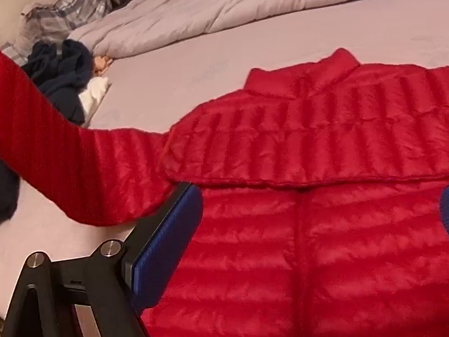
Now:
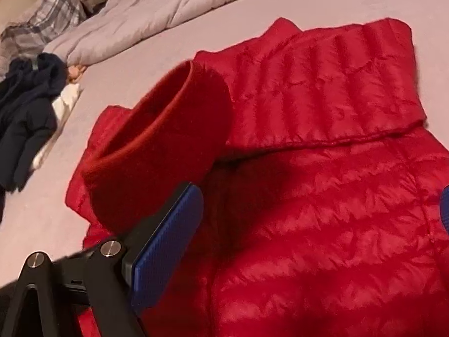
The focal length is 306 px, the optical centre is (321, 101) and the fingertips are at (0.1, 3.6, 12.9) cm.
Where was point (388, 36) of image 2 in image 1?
out of view
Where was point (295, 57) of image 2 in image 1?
[362, 92]
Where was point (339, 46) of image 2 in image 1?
[405, 88]
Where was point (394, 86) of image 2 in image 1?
out of view
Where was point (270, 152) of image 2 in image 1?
[345, 183]
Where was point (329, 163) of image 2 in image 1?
[401, 196]
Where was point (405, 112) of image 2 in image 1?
out of view
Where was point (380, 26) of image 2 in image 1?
[443, 73]
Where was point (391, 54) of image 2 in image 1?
out of view
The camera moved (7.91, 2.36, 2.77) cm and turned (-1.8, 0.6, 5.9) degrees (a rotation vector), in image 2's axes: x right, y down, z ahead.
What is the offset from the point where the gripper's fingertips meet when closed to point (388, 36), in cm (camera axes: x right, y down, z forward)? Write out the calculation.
Match in image 1: out of view, so can't triangulate
Depth ≈ 32.9 cm
Right of the camera ≈ 7.3 cm
Down from the camera ≈ -7.2 cm
Offset = (right, down, depth) - fingertips = (7.3, -7.2, 32.9) - (0.1, 3.6, 12.9) = (7.2, -10.8, 20.0) cm
Between the fingers? no
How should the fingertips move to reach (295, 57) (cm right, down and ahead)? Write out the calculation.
Match in image 1: (362, 92)
Lens distortion: small
Corrected for the turn = (362, 92) rotated by (1.8, -0.6, -5.9) degrees = (357, 78)
Disparity in x = 357 - 295 = 62 px
Pixels from centre = 357 - 321 = 36 px
Depth = (focal length * move right - pixels from centre * move ahead) / disparity = (306 * 7.91 - 36 * 2.77) / 62 = (2420.46 - 99.72) / 62 = 2320.74 / 62 = 37.4 cm
Right of the camera = (x - centre x) * depth / focal length = (295 - 321) * 37.4 / 306 = -3.2 cm
Down from the camera = (y - centre y) * depth / focal length = (57 - 101) * 37.4 / 306 = -5.4 cm
Offset = (right, down, depth) - fingertips = (-3.2, -5.4, 37.4) - (0.1, 3.6, 12.9) = (-3.3, -9.0, 24.5) cm
Between the fingers? no
